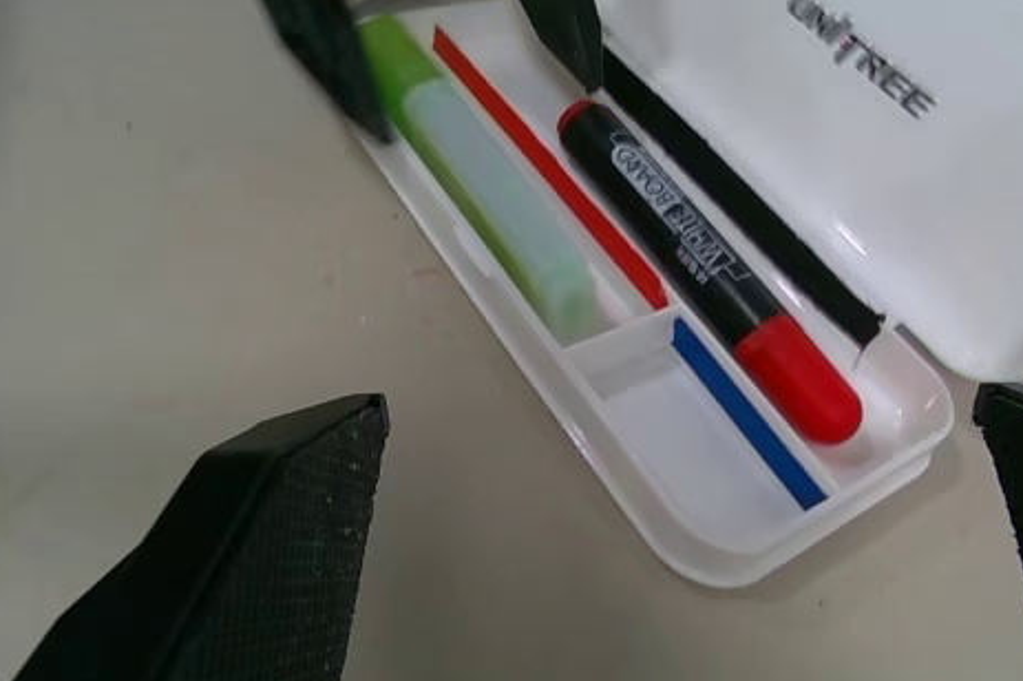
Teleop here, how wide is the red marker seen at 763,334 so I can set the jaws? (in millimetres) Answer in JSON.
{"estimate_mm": 19}
